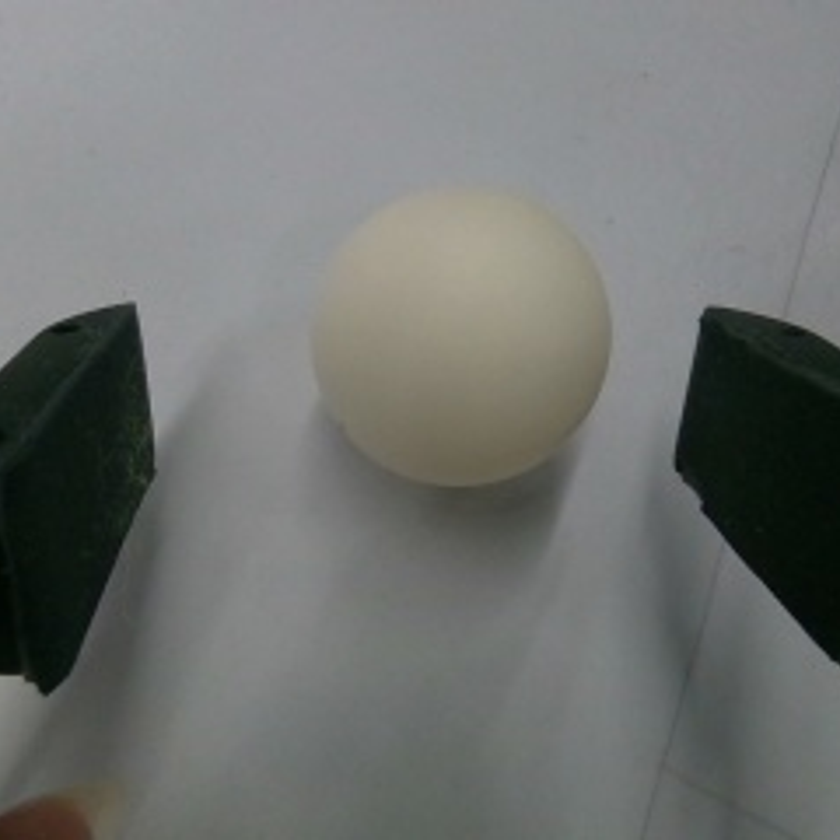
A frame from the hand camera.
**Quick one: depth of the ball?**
The distance between the lens and the ball is 85 mm.

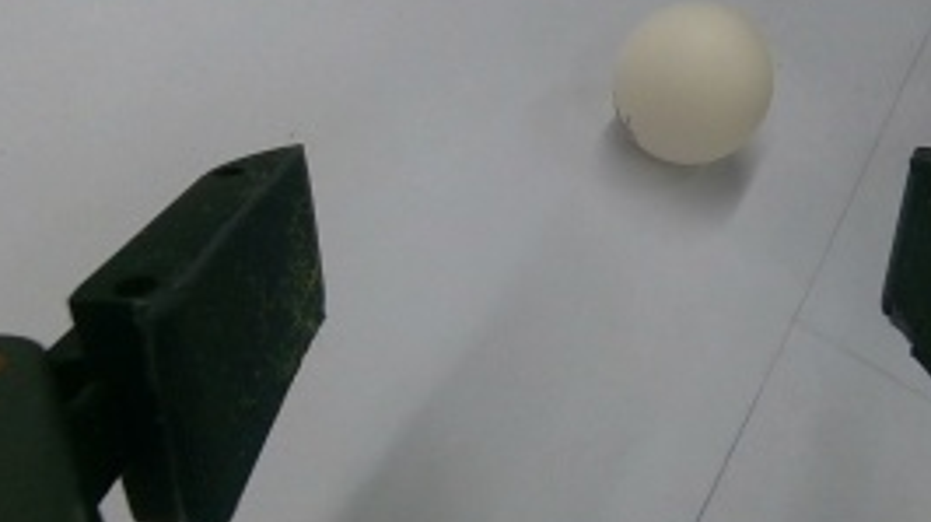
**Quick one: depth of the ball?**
The distance between the lens and the ball is 174 mm.

